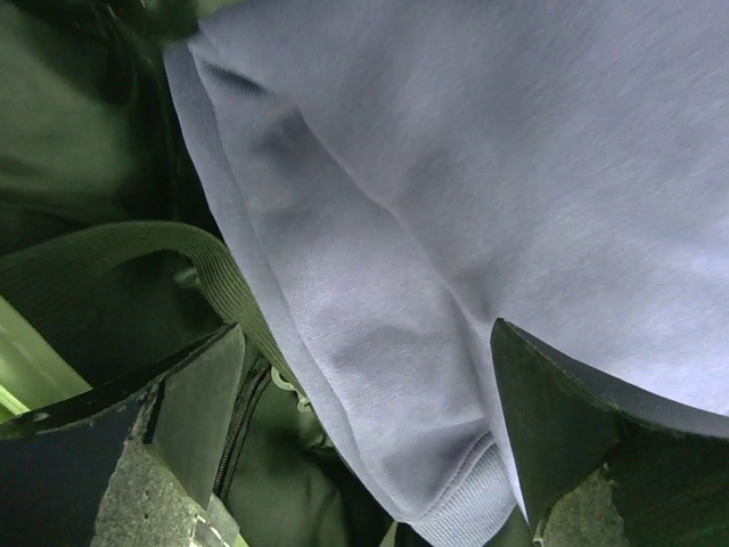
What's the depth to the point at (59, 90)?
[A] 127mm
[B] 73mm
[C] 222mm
A
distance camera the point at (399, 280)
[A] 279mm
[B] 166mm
B
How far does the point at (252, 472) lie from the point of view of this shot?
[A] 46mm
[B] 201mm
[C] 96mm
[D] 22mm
B
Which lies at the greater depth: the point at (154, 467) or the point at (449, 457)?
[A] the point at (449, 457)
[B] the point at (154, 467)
A
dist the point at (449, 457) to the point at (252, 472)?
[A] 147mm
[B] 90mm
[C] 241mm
B
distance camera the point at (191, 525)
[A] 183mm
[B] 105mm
B
